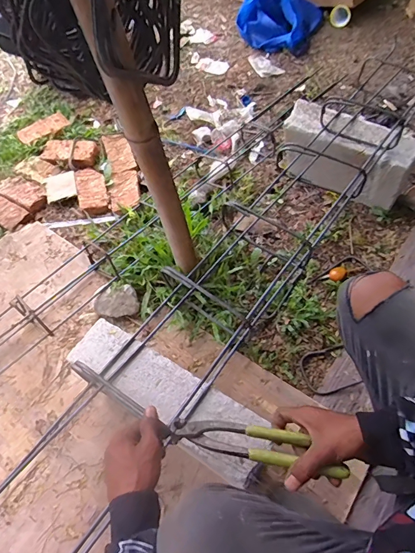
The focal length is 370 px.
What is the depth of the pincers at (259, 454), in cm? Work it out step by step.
Opposite edges: (170, 431), (348, 468)
Physical size ≈ 23.2 cm
Size in pixels = √((348 − 170)² + (468 − 431)²) = 182 px
Distance = focal length × physical size / size in pixels = 370 × 23.2 / 182 = 47.2 cm
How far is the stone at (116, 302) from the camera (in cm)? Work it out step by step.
Opposite edges: (93, 303), (139, 303)
Physical size ≈ 11.3 cm
Size in pixels = 139 − 93 = 46 px
Distance = focal length × physical size / size in pixels = 370 × 11.3 / 46 = 90.9 cm
